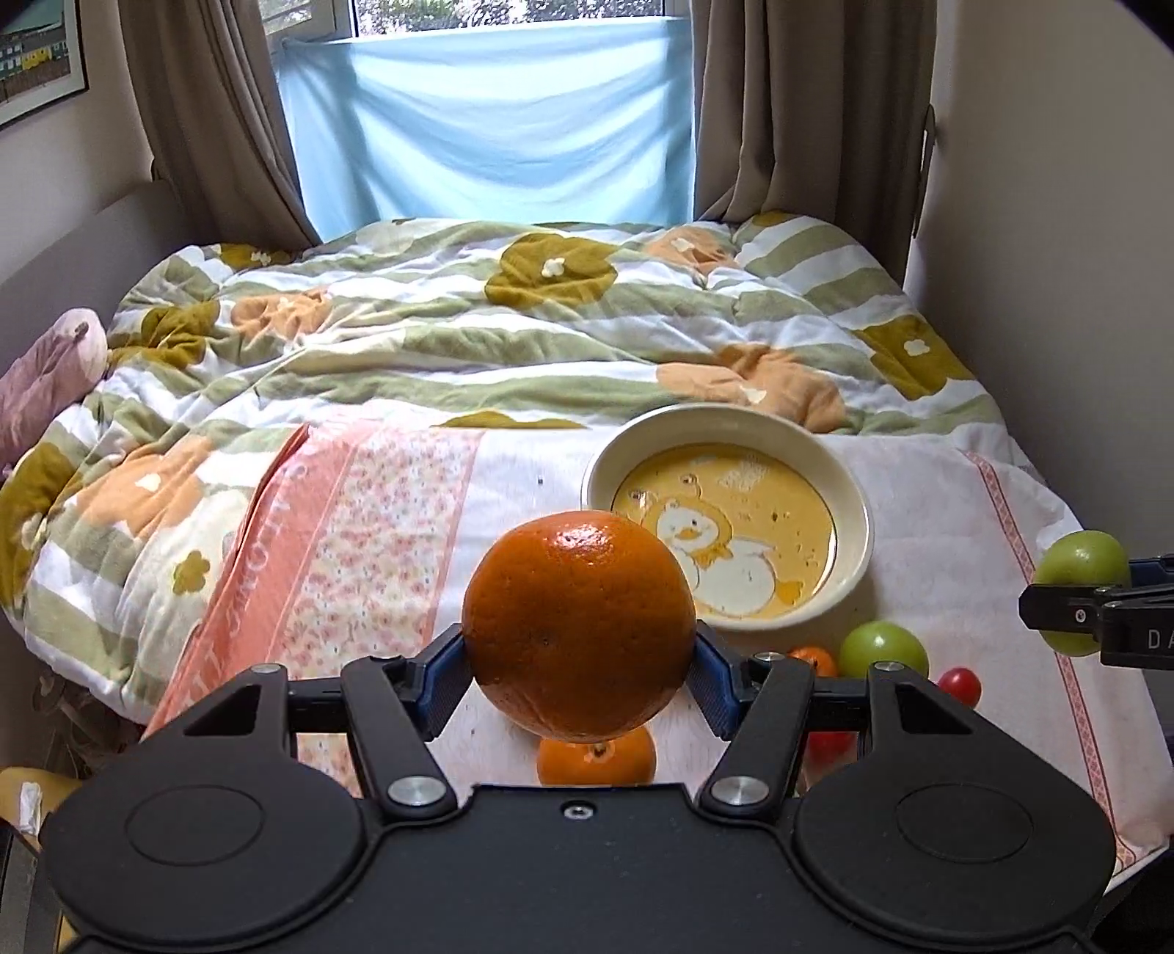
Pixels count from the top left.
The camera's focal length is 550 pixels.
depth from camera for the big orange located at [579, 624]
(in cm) 11.5 cm.
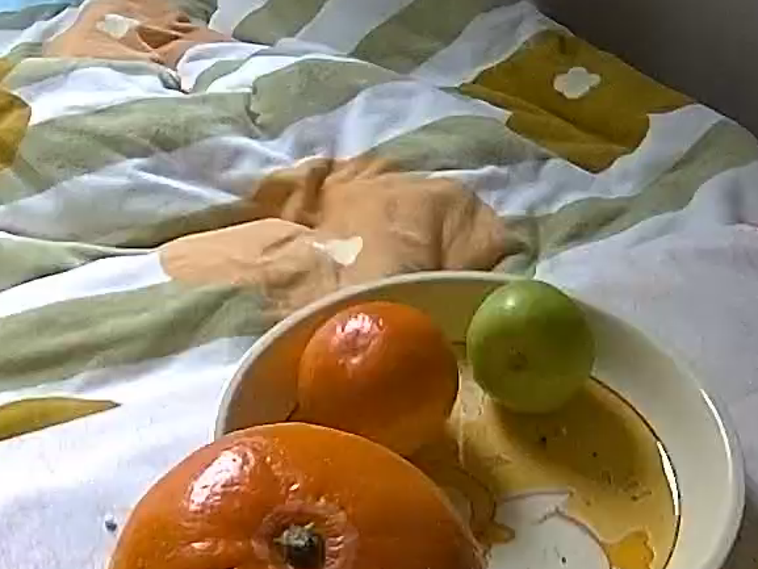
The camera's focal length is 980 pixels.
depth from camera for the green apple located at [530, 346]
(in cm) 37.3 cm.
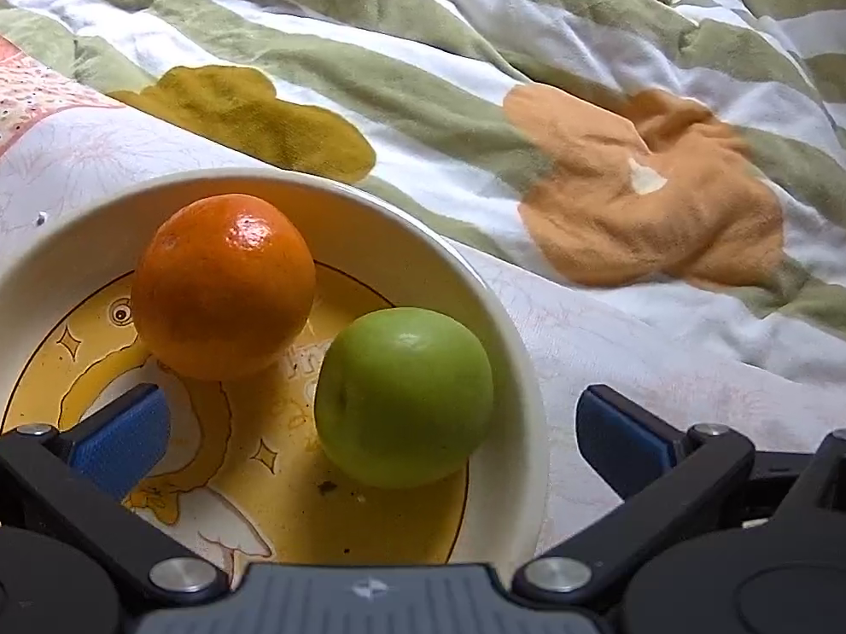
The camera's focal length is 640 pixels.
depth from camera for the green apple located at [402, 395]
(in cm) 16.4 cm.
